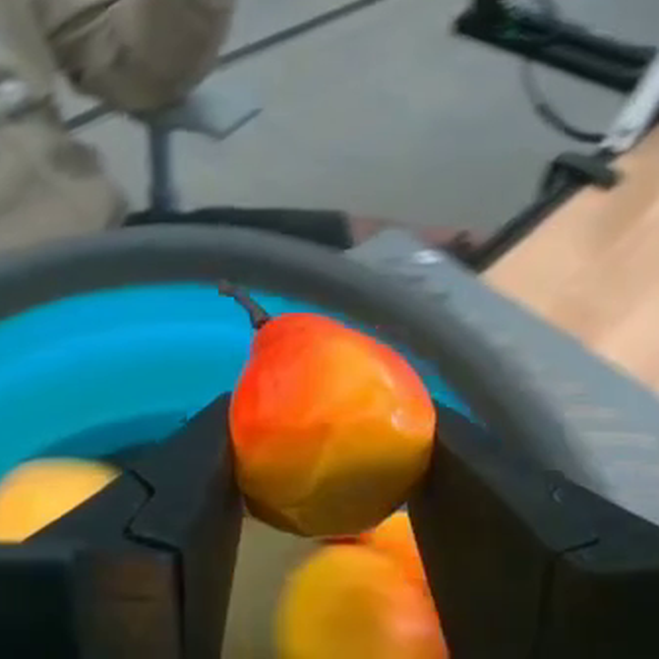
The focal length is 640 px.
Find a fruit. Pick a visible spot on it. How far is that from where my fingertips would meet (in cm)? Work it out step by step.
Where the fingertips would meet: at (338, 418), depth ≈ 10.9 cm
Fruit: at (331, 410), depth ≈ 8.4 cm
Ahead = object depth - fingertip depth = 8.4 - 10.9 = -2.5 cm
Right of the fingertips ≈ -0.3 cm
Down from the fingertips ≈ -0.5 cm
Straight-line distance = √(ahead² + right² + down²) = √((-2.5)² + (-0.3)² + (-0.5)²) = 2.6 cm
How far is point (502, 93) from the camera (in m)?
2.377
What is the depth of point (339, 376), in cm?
8.7
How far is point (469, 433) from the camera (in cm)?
8.8
